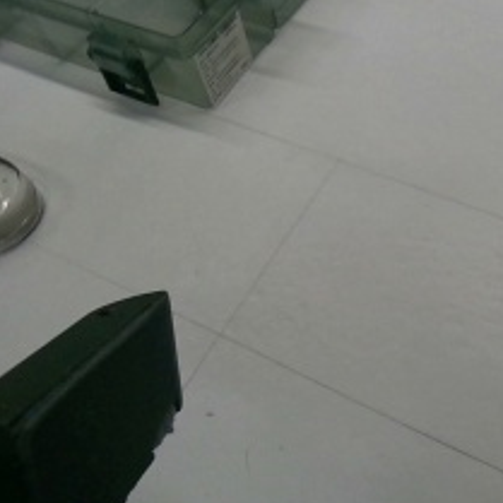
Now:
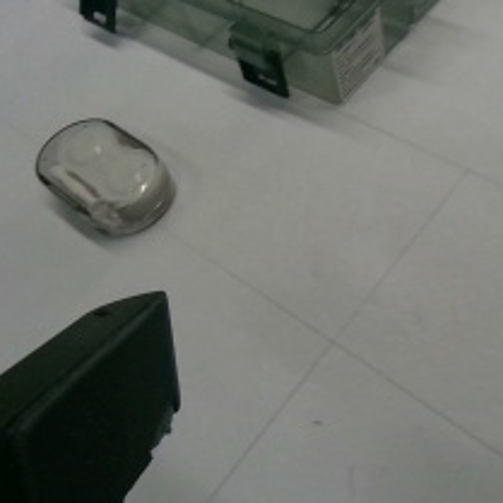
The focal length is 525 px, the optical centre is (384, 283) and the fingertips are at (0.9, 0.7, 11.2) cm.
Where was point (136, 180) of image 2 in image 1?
out of view
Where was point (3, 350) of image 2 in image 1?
out of view
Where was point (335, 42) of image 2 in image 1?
[196, 45]
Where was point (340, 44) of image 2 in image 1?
[202, 48]
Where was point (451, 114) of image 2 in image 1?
[321, 110]
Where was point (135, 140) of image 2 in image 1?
out of view
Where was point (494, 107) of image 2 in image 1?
[362, 101]
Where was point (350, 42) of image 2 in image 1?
[212, 46]
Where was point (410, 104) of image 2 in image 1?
[281, 104]
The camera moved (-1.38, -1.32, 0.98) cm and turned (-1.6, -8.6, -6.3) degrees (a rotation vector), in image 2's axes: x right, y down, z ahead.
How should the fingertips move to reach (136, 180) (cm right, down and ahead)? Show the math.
In image 1: out of view, so can't triangulate
Depth by eye ≈ 21.8 cm
Right of the camera = (x - centre x) · depth / focal length = (136 - 384) · 21.8 / 525 = -10.3 cm
Down from the camera = (y - centre y) · depth / focal length = (180 - 283) · 21.8 / 525 = -4.3 cm
Offset = (right, down, depth) - fingertips = (-10.3, -4.3, 21.8) - (0.9, 0.7, 11.2) = (-11.2, -5.0, 10.6) cm
Would the fingertips close on that exact spot? no
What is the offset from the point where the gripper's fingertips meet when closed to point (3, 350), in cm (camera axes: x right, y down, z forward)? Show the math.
In image 1: out of view, so can't triangulate
Depth by eye ≈ 20.7 cm
Right of the camera ≈ -15.2 cm
Down from the camera ≈ 2.7 cm
Offset = (right, down, depth) - fingertips = (-15.2, 2.7, 20.7) - (0.9, 0.7, 11.2) = (-16.1, 2.0, 9.5) cm
Would the fingertips close on that exact spot? no
